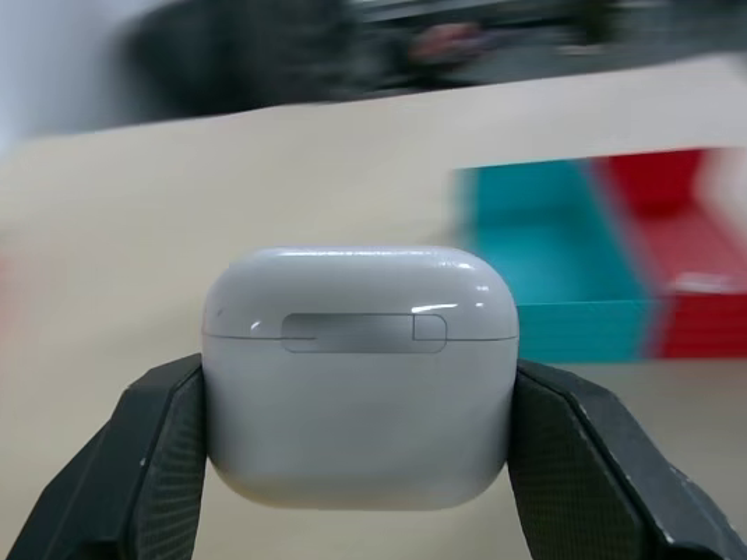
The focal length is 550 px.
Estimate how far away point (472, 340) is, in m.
0.085
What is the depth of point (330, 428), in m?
0.088
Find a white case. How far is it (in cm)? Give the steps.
Pixel: (360, 376)
Edge pixels: (205, 379), (514, 379)
Size in the image = 514 - 205 = 309 px
Real size ≈ 5.0 cm
Distance from the camera = focal length · real size / size in the image = 550 · 5.0 / 309 = 8.9 cm
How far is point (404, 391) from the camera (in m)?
0.086
